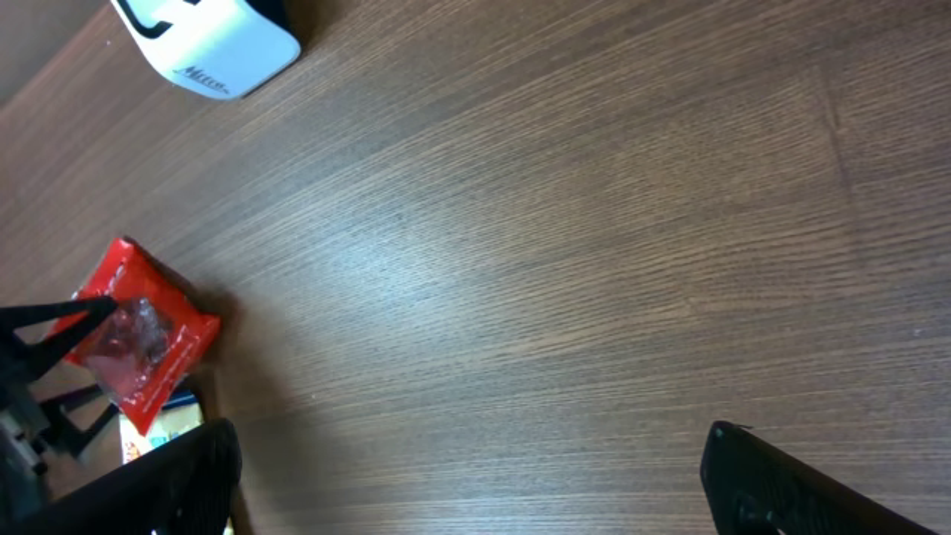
The remaining forward travel before the fingers are even with the white scanner is 253mm.
The alignment correction needed for the white scanner in the gripper frame is 159mm to the left and 74mm up.
